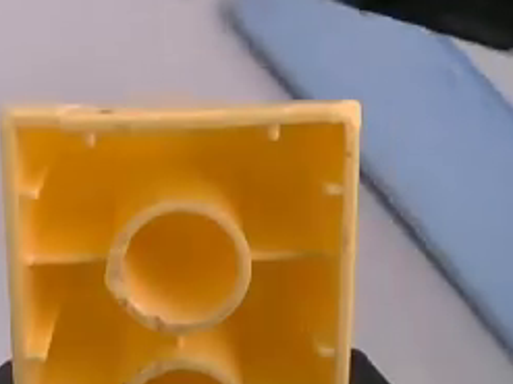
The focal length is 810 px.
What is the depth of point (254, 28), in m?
0.643
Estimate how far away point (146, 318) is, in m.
0.076
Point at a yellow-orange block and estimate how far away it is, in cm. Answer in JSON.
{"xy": [181, 337], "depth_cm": 8.0}
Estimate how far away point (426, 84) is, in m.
0.750
